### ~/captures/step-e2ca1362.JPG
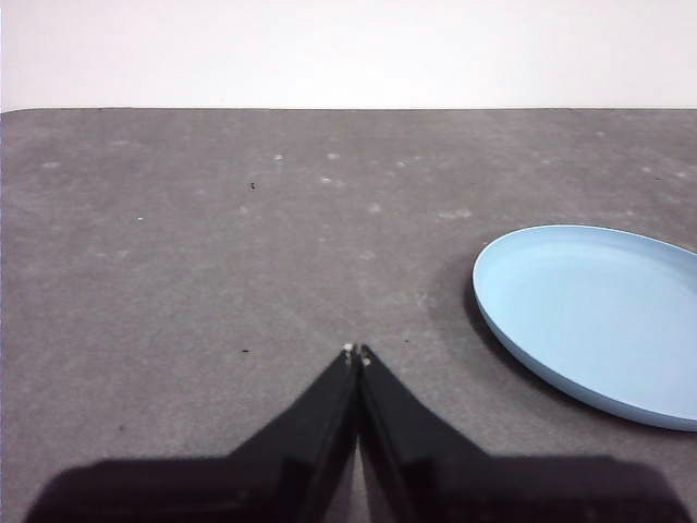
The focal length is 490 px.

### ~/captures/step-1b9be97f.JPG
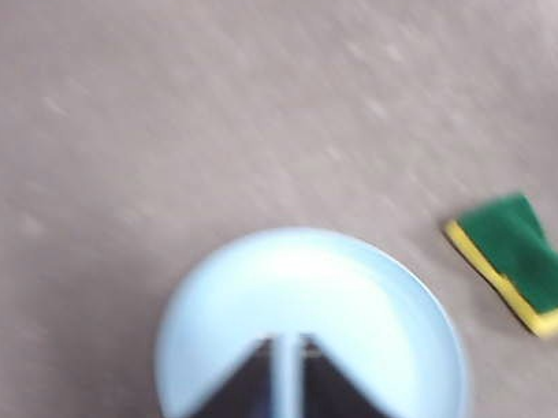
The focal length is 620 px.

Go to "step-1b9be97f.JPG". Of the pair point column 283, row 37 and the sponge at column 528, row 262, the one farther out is point column 283, row 37.
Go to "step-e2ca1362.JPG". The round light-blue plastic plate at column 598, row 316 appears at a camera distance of 340 mm.
